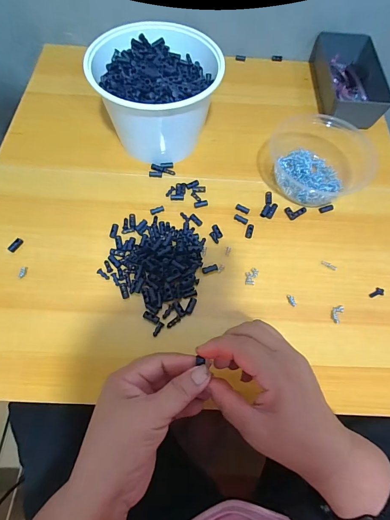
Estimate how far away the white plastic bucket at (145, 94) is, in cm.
43.6
